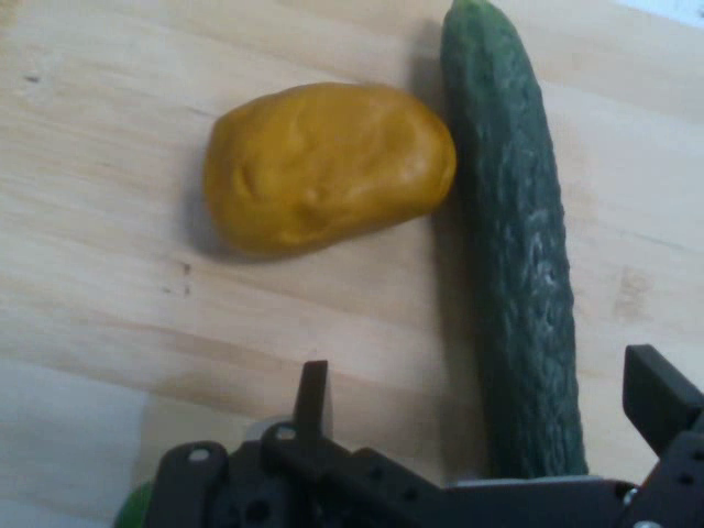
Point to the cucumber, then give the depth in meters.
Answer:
[518, 275], 0.230 meters

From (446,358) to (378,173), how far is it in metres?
0.084

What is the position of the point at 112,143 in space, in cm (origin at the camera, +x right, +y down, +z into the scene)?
(-9.3, -4.7, 26.1)

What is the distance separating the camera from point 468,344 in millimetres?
265

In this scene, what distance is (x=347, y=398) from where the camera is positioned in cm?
25.6

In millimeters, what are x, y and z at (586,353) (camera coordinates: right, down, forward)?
(95, 37, 271)

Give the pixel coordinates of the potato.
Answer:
(328, 166)

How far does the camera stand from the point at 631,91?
29.0 cm

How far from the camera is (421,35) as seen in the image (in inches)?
11.12

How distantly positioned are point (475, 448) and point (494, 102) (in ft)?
0.430

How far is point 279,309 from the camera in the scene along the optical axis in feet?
0.848

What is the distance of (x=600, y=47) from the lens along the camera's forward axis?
0.291 metres

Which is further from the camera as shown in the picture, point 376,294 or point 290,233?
point 376,294

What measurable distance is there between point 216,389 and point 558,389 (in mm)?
123

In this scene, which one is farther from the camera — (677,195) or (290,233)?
(677,195)

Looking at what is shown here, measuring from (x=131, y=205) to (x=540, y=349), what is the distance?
16.1cm

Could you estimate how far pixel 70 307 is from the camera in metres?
0.249

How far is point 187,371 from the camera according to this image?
0.251 metres
